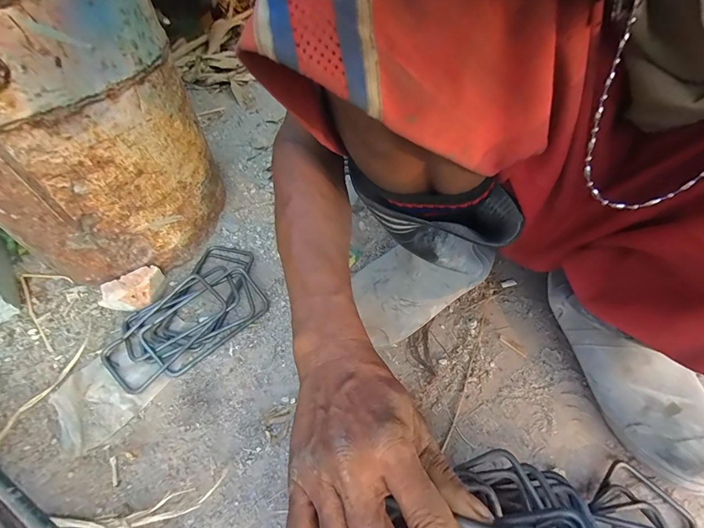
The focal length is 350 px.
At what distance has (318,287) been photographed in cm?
25.5

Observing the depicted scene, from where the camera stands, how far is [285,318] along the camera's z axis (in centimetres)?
46.0

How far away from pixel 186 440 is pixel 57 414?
151 millimetres

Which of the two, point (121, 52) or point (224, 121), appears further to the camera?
point (224, 121)

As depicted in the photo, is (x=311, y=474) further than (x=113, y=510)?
No

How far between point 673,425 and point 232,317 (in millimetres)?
484

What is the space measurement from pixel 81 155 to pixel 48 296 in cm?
23.9

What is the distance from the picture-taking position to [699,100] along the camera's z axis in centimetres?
15.7

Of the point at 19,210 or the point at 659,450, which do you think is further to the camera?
the point at 19,210

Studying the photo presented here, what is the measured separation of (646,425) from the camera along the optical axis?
33.1cm

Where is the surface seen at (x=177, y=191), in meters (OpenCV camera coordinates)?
(-0.221, -0.092, 0.439)

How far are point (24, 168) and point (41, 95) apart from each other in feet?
0.247

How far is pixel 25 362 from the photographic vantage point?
418 mm

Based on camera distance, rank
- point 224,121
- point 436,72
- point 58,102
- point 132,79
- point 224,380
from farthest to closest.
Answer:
point 224,121 → point 224,380 → point 132,79 → point 58,102 → point 436,72

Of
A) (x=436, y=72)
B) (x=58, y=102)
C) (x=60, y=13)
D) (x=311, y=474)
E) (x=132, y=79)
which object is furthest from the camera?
(x=132, y=79)

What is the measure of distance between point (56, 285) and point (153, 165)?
23.6 cm

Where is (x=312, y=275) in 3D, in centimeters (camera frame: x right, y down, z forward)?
(-3.0, 0.8, 26.1)

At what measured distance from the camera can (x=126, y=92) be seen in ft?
1.124

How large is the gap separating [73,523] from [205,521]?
4.71 inches

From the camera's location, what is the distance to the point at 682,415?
327 millimetres

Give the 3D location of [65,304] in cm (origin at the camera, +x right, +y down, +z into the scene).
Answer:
(-37.9, 5.3, 46.0)

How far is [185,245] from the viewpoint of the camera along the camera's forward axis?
48.8cm

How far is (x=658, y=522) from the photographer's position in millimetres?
300
